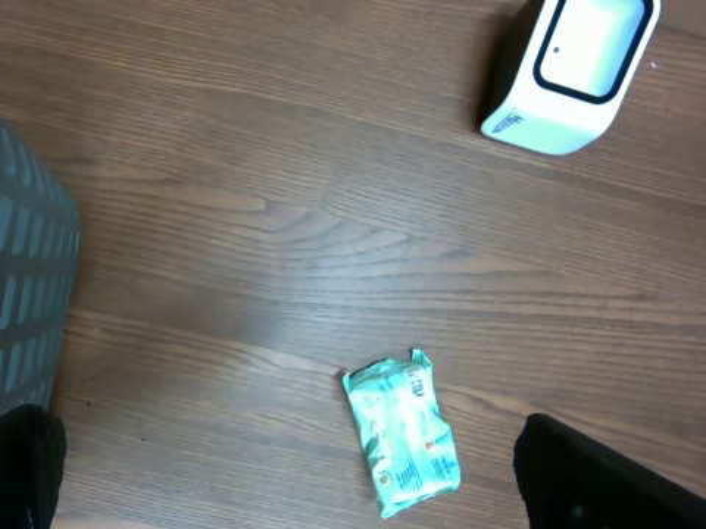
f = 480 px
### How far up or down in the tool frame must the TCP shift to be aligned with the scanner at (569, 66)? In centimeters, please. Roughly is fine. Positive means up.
5

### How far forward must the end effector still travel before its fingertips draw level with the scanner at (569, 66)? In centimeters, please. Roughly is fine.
33

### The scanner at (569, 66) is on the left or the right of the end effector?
right

